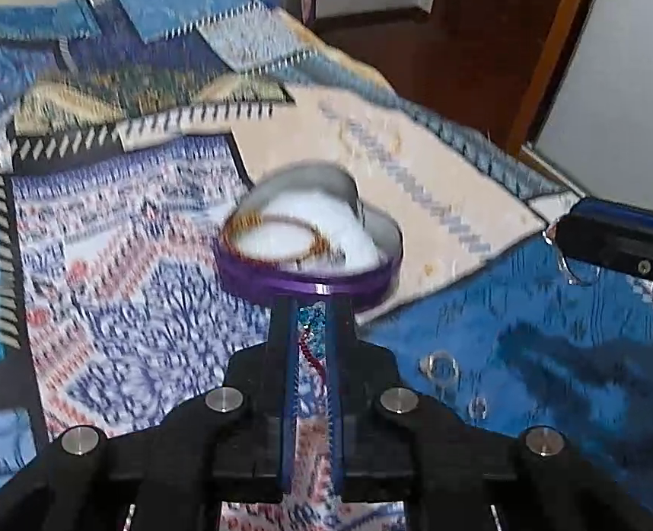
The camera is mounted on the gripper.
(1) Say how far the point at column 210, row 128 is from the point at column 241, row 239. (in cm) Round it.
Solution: 13
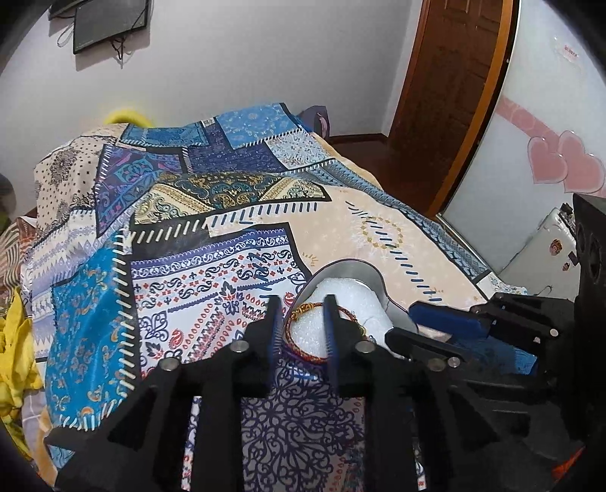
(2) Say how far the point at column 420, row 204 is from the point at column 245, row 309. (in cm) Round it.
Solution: 153
